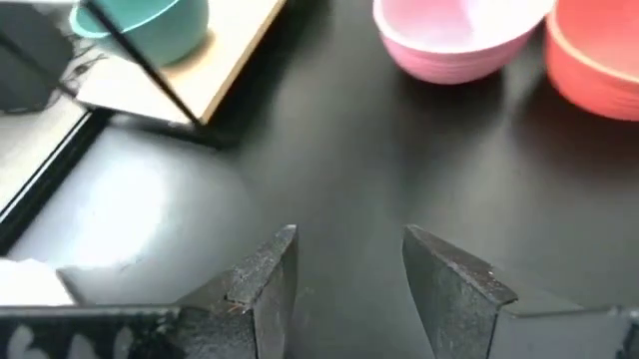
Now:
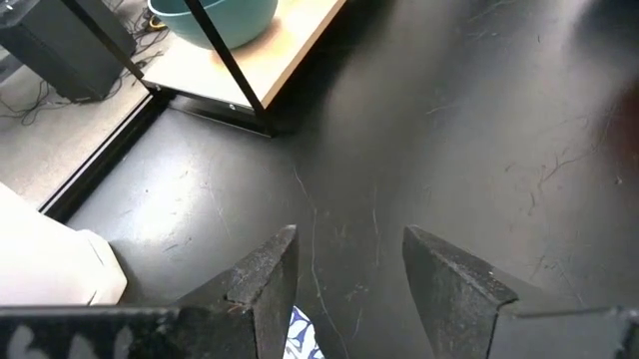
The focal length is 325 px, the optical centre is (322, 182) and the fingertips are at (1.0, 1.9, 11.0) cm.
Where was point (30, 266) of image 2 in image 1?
out of view
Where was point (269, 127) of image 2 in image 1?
[212, 139]
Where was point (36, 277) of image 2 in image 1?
out of view
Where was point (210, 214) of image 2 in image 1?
[160, 233]
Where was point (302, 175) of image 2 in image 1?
[252, 186]
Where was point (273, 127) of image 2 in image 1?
[216, 139]
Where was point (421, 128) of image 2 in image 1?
[372, 135]
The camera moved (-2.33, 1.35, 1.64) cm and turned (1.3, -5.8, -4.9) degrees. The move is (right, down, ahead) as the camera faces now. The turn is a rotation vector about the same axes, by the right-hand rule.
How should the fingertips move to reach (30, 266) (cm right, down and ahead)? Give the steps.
Same point in image 1: out of view, so can't triangulate
Depth by eye: about 23.8 cm
Right of the camera: about -21.7 cm
Down from the camera: about 6.3 cm
From the fingertips = (right, down, depth) - fingertips = (-21.7, 6.3, 23.8) - (1.0, 1.9, 11.0) = (-22.7, 4.4, 12.8) cm
Between the fingers? no
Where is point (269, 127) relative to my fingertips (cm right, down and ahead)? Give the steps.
Same point in image 1: (212, 139)
Lens distortion: small
With the camera's turn undone = (212, 139) rotated by (-1.3, 5.8, 4.9) degrees = (251, 140)
Disparity in x = 251 - 269 = -18 px
Pixels from centre = 251 - 322 = -71 px
Depth = (focal length * move right - pixels from centre * move ahead) / disparity = (325 * (-2.33) - (-71) * 1.64) / (-18) = (-757.25 - (-116.44)) / (-18) = -640.81 / (-18) = 35.6 cm
Right of the camera = (x - centre x) * depth / focal length = (269 - 322) * 35.6 / 325 = -5.8 cm
Down from the camera = (y - centre y) * depth / focal length = (127 - 182) * 35.6 / 325 = -6.0 cm
From the fingertips = (right, down, depth) - fingertips = (-5.8, -6.0, 35.6) - (1.0, 1.9, 11.0) = (-6.8, -7.9, 24.6) cm
Between the fingers? no
